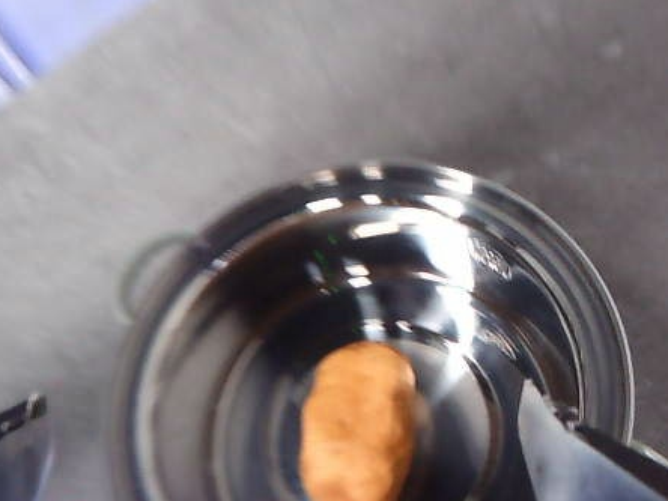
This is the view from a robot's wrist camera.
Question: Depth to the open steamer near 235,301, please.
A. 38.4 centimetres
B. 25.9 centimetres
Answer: A.

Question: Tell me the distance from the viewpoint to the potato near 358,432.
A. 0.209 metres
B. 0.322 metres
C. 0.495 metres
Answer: B.

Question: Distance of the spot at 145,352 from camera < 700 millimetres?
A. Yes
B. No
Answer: A.

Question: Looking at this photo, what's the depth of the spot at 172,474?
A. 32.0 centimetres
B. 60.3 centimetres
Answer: A.

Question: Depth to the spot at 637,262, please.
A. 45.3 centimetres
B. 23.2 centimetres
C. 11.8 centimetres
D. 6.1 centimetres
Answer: A.

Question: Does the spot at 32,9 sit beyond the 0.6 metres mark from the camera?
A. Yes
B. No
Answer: A.

